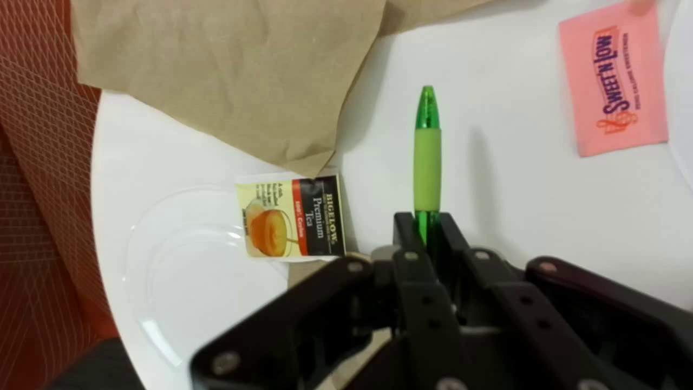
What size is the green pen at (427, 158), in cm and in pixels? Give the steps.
Physical span ~ 6.2 cm
Endpoints: (427, 86), (427, 242)
Span in pixels = 242 - 86 = 156 px
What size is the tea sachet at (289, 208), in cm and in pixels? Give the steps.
Physical span ~ 4.9 cm
Endpoints: (287, 179), (294, 261)
Span in pixels = sqrt((294 - 287)**2 + (261 - 179)**2) = 82 px
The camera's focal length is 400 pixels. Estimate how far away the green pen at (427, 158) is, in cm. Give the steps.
Depth = focal length * physical span / span in pixels = 400 * 6.2 / 156 = 15.9 cm
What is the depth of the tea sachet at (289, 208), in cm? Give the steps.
Depth = focal length * physical span / span in pixels = 400 * 4.9 / 82 = 23.9 cm
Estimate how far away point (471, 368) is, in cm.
7.4
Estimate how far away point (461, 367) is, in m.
0.074
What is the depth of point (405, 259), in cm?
12.6
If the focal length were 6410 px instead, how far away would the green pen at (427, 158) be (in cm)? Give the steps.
Depth = focal length * physical span / span in pixels = 6410 * 6.2 / 156 = 254.8 cm
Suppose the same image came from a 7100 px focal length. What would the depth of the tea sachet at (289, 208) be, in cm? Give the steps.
Depth = focal length * physical span / span in pixels = 7100 * 4.9 / 82 = 424.3 cm
